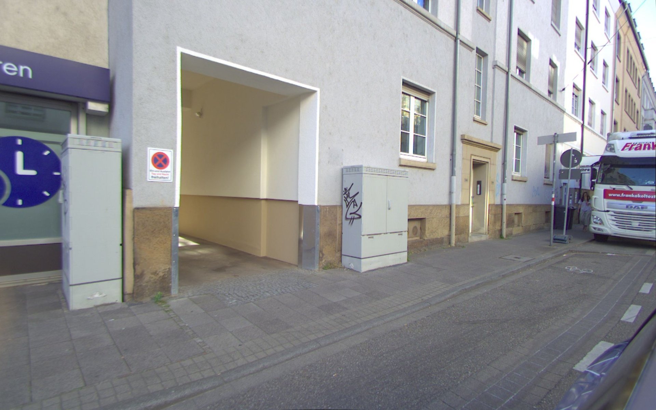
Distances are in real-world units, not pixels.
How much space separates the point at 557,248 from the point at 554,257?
3.78 ft

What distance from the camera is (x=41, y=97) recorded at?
4.59 meters

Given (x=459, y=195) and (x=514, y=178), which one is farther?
(x=514, y=178)

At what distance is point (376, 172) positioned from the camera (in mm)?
6216

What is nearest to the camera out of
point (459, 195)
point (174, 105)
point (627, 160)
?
point (174, 105)

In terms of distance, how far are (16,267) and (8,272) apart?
95 millimetres

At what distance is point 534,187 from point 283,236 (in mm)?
11594

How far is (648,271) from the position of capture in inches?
279

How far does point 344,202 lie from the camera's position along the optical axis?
631 cm

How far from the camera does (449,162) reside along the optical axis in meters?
9.05

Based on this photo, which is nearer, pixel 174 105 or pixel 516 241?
pixel 174 105

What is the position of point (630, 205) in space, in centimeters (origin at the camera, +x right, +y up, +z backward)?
(981, -15, -1085)

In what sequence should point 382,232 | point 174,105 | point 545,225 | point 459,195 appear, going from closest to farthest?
1. point 174,105
2. point 382,232
3. point 459,195
4. point 545,225

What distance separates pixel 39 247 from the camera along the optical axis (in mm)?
4649

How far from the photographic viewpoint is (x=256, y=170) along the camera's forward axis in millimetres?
7258

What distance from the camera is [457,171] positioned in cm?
938

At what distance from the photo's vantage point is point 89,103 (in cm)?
458

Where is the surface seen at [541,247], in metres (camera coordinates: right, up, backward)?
(5.92, -1.23, -9.23)

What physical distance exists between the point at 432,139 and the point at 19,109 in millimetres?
8369

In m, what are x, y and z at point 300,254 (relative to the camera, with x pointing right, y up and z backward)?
(-0.51, -1.12, -7.39)

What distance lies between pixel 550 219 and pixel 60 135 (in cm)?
1770

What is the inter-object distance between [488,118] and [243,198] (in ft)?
25.6

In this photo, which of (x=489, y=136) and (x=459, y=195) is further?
(x=489, y=136)
